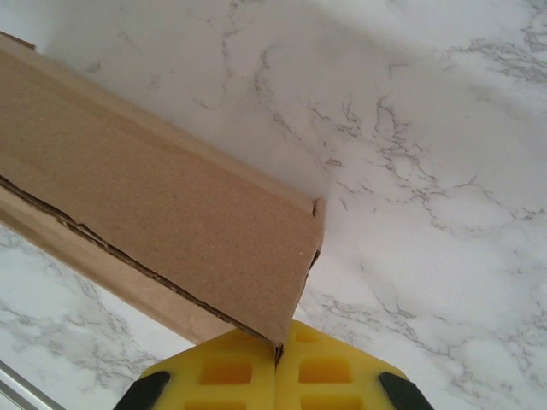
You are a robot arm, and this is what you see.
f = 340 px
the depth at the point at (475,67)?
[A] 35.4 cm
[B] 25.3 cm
[B]
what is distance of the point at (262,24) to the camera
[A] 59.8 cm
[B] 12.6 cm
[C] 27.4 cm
[C]
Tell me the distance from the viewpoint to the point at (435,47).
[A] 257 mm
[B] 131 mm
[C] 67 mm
[A]
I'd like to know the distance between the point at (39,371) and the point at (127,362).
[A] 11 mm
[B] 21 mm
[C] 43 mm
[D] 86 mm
[D]
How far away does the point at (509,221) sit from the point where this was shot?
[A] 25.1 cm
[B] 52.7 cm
[A]
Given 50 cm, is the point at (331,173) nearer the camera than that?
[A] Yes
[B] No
[A]
